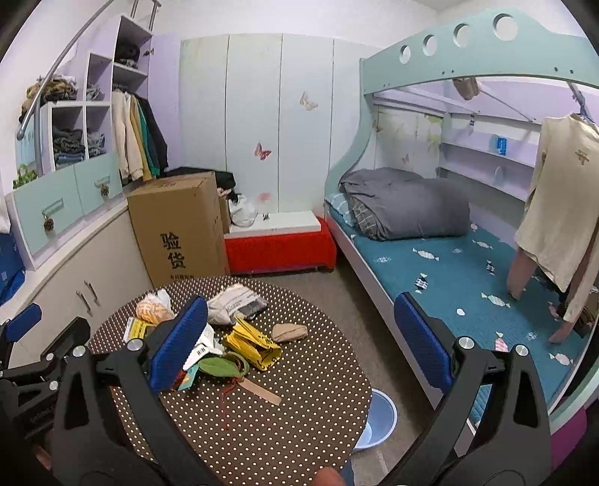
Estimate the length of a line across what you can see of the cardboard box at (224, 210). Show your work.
Actual size ≈ 25.5 cm
Opposite edges: (223, 196), (227, 233)
Size in the image = √((227 - 223)² + (233 - 196)²) = 37 px
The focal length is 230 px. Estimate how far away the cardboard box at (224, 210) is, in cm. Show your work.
Depth = focal length × actual size / size in the image = 230 × 25.5 / 37 = 158.5 cm
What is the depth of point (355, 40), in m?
1.349
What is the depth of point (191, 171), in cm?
145.4
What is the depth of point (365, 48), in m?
1.384
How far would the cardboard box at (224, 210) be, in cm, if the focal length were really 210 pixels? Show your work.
Depth = focal length × actual size / size in the image = 210 × 25.5 / 37 = 144.7 cm
